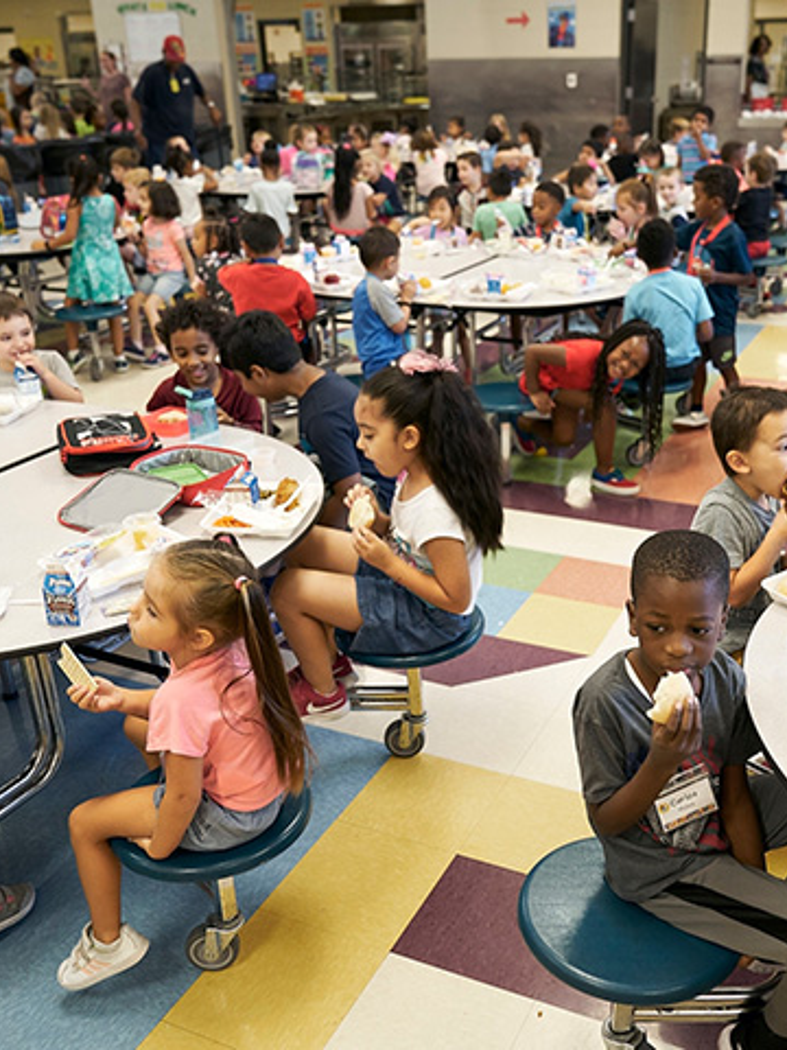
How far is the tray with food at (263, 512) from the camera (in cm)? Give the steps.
Opposite edges: (208, 507), (319, 507)
Actual span ~ 31.4 cm
Span in pixels = 319 - 208 = 111 px
Focal length ~ 1040 px
Distance from the camera = focal length * actual span / span in pixels = 1040 * 31.4 / 111 = 294.2 cm
